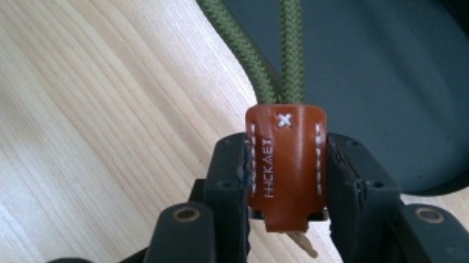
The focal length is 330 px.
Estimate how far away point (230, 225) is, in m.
0.075
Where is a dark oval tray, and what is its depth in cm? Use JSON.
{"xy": [417, 74], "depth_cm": 25.0}
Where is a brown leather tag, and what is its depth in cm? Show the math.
Position in the image: (284, 126)
Edge pixels: (285, 104), (285, 231)
Size in pixels = 231 − 104 = 127 px
True size ≈ 3.5 cm
Distance = focal length × true size / size in pixels = 330 × 3.5 / 127 = 9.1 cm
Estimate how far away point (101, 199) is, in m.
0.225
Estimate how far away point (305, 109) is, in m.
0.090
